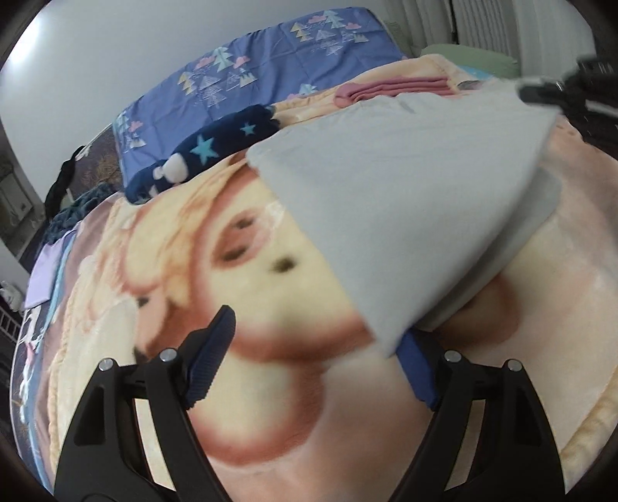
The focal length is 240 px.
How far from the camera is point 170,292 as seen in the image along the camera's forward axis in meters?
0.185

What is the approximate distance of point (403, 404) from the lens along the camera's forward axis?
0.083 metres

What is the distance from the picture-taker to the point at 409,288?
10.2cm

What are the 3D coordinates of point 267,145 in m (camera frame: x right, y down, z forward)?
(-0.050, -0.120, 0.267)

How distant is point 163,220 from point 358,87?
0.375 m

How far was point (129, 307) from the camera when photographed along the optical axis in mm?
189

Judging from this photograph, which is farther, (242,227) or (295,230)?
(242,227)

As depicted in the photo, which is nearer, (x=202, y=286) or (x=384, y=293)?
(x=384, y=293)

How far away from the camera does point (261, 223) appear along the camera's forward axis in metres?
0.202

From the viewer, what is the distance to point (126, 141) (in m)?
0.807

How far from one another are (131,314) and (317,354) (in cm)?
19.5

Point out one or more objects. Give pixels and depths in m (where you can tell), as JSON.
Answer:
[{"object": "blue patterned sheet", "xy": [270, 70], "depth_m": 0.835}, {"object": "light grey garment", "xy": [405, 185]}, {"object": "peach blanket", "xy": [216, 270], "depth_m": 0.184}]

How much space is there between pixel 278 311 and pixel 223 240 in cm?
10.2

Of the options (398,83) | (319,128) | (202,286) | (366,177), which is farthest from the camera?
(398,83)

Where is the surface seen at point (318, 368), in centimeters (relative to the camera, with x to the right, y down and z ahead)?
(0.4, 6.1, 10.7)

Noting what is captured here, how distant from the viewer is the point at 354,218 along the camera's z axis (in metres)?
0.137

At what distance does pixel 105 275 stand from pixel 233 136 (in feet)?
1.056

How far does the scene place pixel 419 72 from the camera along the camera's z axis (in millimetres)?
508
